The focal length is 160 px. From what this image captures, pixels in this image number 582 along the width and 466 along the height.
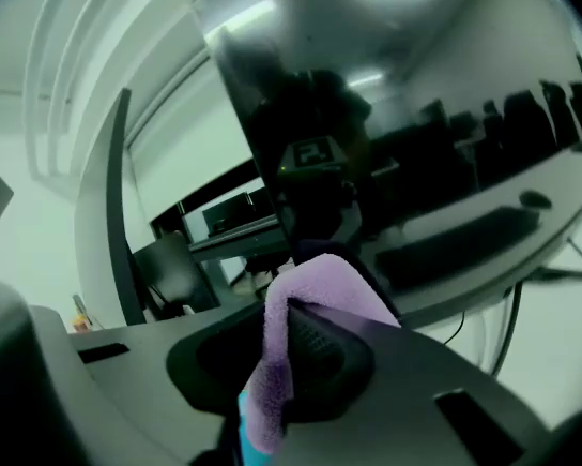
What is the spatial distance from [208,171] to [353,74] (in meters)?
0.657

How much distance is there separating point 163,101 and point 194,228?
785 millimetres

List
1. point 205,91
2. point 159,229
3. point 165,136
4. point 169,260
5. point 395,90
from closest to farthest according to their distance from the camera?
point 395,90, point 169,260, point 205,91, point 165,136, point 159,229

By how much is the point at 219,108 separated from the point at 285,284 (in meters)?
0.716

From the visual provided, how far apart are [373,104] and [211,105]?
72.8 cm

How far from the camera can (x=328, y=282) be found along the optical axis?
104 millimetres

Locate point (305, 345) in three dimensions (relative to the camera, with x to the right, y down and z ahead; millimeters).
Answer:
(10, 68, 89)

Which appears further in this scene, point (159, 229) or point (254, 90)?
point (159, 229)

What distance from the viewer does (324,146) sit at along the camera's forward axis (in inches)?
3.53

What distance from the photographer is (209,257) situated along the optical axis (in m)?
0.788

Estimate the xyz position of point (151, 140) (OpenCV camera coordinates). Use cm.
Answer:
(-77.9, -50.6, 63.2)

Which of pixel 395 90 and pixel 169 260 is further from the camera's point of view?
pixel 169 260

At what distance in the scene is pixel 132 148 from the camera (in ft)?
2.275

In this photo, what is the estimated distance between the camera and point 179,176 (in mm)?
630

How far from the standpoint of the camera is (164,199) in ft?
2.283

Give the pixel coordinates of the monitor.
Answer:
[433, 72]

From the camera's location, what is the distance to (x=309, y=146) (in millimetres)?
92

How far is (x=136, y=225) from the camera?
2.435ft
